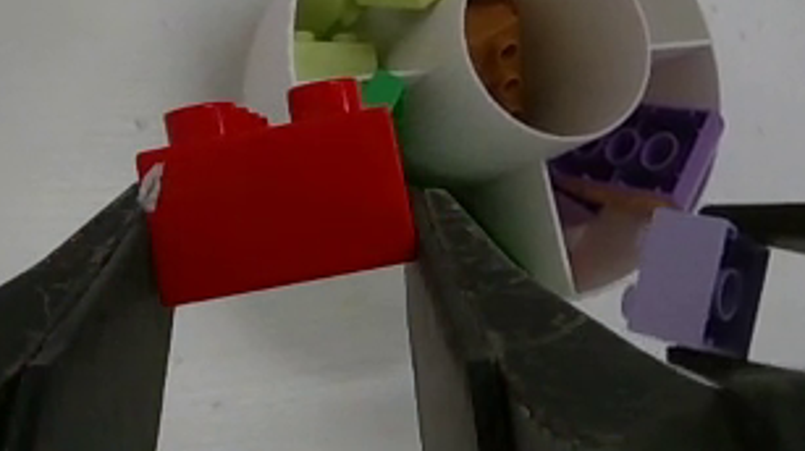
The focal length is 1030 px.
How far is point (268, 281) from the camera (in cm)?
12.4
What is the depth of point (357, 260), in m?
0.124
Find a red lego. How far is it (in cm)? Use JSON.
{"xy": [258, 205], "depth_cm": 12.5}
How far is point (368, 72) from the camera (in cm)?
34.0
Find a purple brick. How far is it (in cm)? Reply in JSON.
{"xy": [696, 297], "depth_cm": 24.5}
